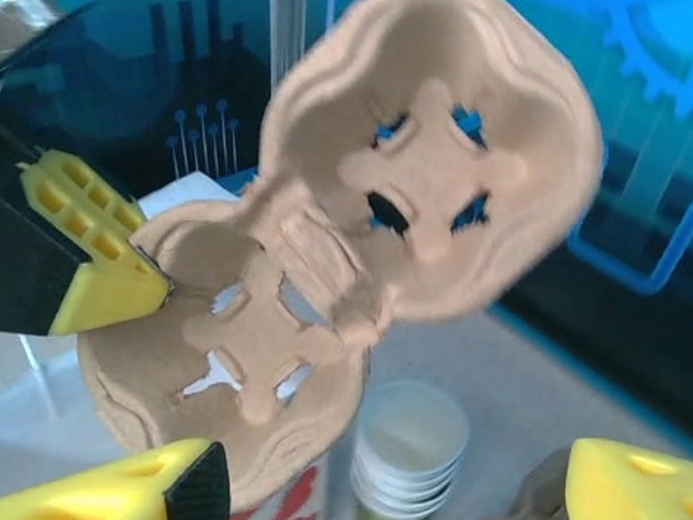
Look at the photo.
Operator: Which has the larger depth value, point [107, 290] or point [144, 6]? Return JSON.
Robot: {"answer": "point [144, 6]"}
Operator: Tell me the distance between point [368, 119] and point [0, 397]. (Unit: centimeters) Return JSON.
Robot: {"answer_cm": 28.7}
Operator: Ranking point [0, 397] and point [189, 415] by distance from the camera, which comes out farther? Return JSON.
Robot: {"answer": "point [0, 397]"}
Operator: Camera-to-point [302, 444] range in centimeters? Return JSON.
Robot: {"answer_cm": 20.4}
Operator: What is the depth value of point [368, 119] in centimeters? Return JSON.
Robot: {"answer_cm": 21.8}
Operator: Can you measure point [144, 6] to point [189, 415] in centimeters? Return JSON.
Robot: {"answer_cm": 71.0}
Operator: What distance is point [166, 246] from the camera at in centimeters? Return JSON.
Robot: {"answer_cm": 21.6}
